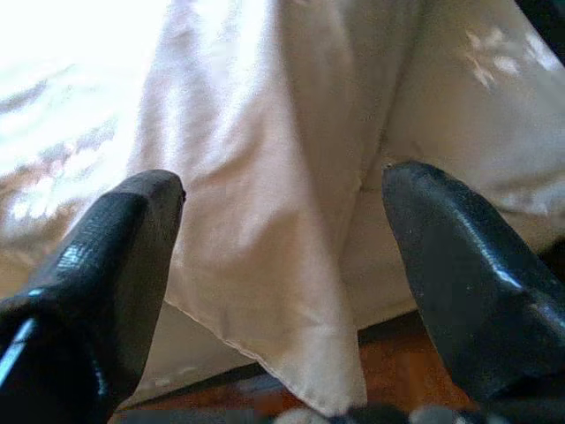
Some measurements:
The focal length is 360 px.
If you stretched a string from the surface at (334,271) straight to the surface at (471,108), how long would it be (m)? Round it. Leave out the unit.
0.26

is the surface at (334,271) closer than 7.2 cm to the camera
nope

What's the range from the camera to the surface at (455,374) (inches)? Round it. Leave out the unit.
3

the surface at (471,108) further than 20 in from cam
nope

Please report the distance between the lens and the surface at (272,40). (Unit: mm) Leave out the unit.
193

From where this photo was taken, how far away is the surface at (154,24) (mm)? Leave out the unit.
218

